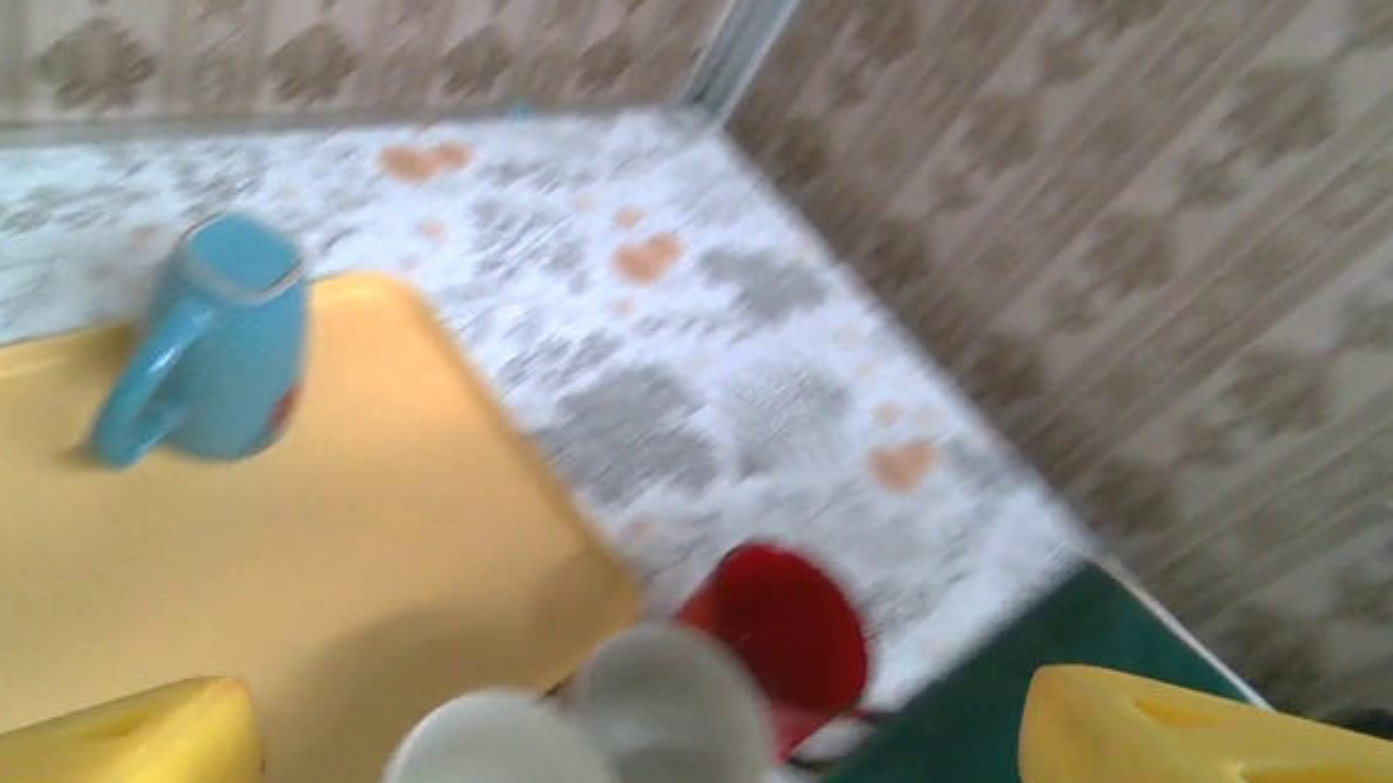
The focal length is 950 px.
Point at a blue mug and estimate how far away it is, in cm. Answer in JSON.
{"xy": [212, 378], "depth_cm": 41.8}
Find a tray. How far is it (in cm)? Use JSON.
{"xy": [380, 567], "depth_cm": 46.0}
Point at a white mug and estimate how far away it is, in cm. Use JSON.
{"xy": [667, 701], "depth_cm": 42.1}
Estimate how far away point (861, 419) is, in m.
0.707
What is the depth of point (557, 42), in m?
0.796
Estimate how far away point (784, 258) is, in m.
0.806
